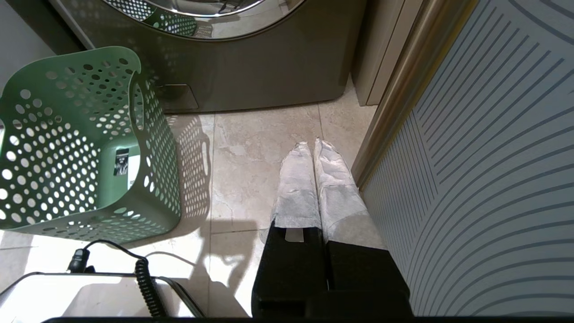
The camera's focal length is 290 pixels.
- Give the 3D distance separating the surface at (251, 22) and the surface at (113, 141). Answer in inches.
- 21.6 inches
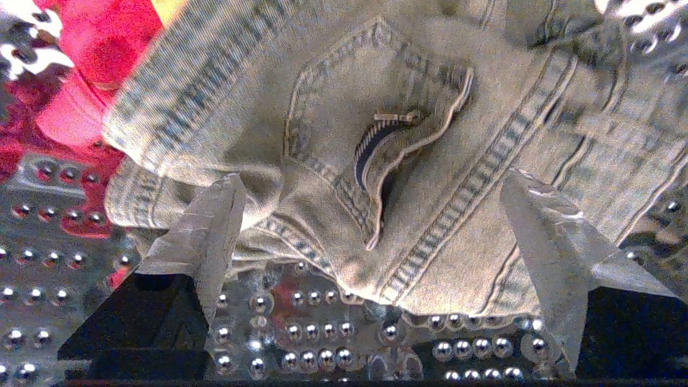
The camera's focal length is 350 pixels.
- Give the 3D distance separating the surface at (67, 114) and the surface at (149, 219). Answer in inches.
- 2.6 inches
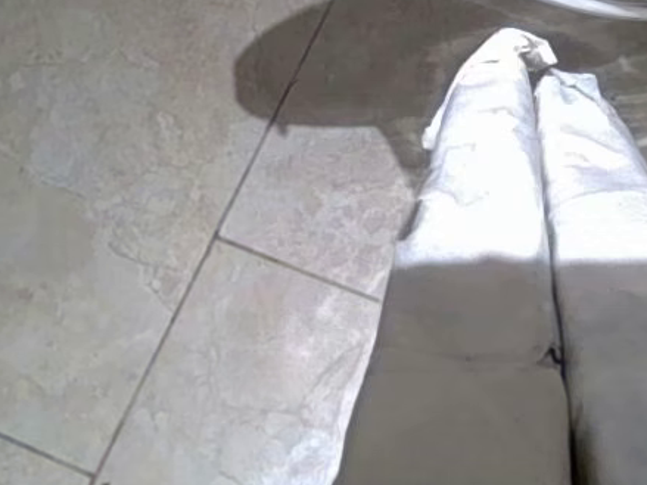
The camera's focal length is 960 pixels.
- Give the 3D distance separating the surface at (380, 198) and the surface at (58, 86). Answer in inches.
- 12.2 inches
